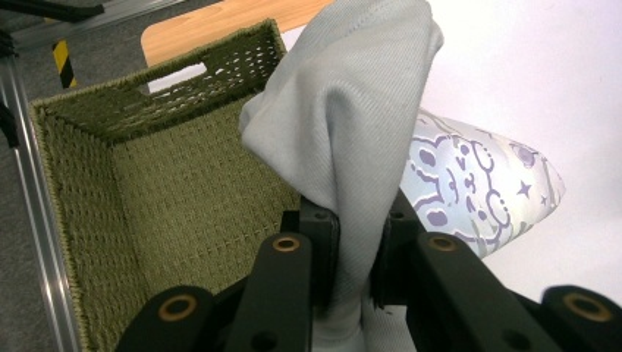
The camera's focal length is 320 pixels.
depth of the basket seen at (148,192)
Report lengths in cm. 40.4 cm
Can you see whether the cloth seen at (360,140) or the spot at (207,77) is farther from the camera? the spot at (207,77)
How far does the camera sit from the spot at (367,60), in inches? 3.3 in
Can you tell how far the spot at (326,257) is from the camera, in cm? 8.4 cm
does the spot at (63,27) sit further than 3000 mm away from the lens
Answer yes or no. no
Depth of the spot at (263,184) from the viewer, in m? 0.401 m
